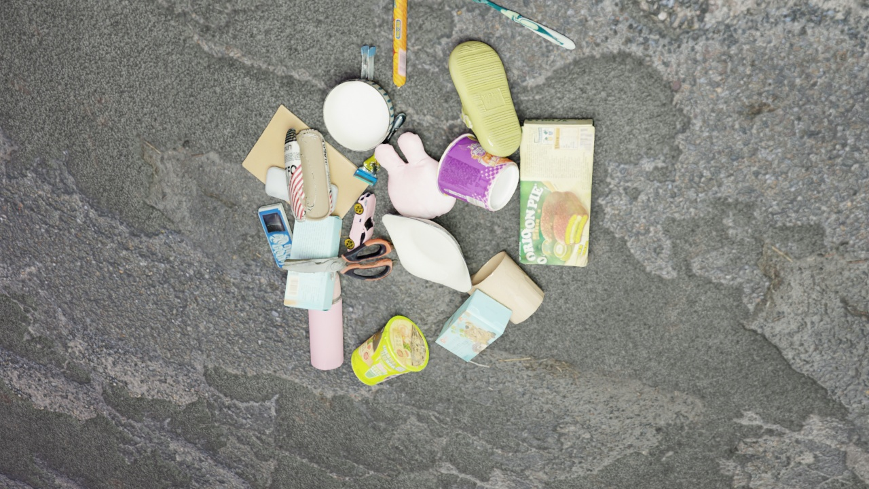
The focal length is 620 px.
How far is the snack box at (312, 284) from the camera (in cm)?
113.1
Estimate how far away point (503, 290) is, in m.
1.071
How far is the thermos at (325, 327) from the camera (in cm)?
122.2
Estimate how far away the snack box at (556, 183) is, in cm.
102.4
